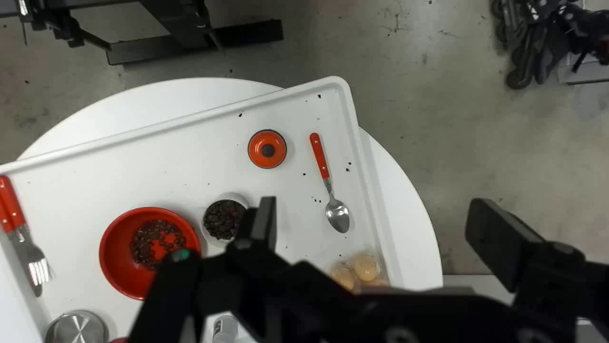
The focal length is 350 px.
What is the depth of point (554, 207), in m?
1.700
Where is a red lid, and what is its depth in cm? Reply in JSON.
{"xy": [268, 148], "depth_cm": 60.7}
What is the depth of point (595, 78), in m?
1.405
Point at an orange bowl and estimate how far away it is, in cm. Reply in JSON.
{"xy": [114, 250], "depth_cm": 60.2}
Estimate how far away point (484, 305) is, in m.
0.093
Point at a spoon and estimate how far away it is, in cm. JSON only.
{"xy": [337, 214], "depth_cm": 66.2}
